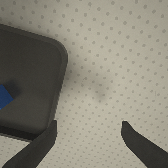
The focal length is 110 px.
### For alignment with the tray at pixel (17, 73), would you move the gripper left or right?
left

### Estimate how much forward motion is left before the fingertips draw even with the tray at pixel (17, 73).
5.1 cm

